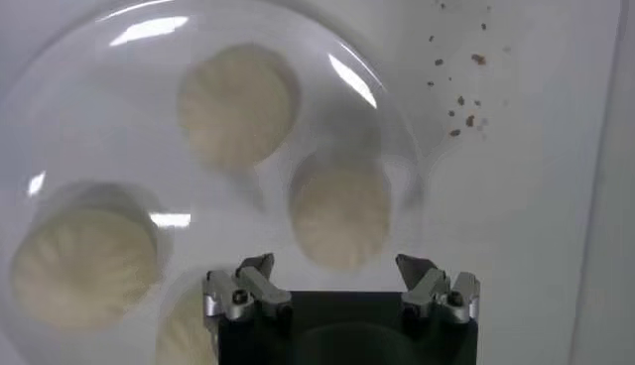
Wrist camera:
Along the viewing direction, how far away is the spot at pixel column 145, row 59?
A) 0.229 m B) 0.345 m
Answer: A) 0.229 m
I'd like to know the distance between the spot at pixel column 605, row 121 and the spot at pixel column 38, row 193.
A) 0.498 m B) 0.284 m
Answer: A) 0.498 m
Looking at this photo, would you say the spot at pixel column 301, row 147 is nearer to the camera than the spot at pixel column 605, row 121?
A) No B) Yes
Answer: B) Yes
What's the range from the camera to the spot at pixel column 392, row 209?
A) 0.579 m B) 1.175 m C) 0.285 m D) 2.388 m
Answer: C) 0.285 m
dist the spot at pixel column 145, row 59 to the spot at pixel column 301, row 147?
A) 0.084 m B) 0.129 m
Answer: B) 0.129 m
what is distance of the spot at pixel column 174, row 240 to the camera
A) 0.547 m B) 0.253 m
Answer: B) 0.253 m
I'm wondering how far the spot at pixel column 392, row 209 is from the spot at pixel column 254, row 228.
A) 0.119 m B) 0.067 m
Answer: A) 0.119 m
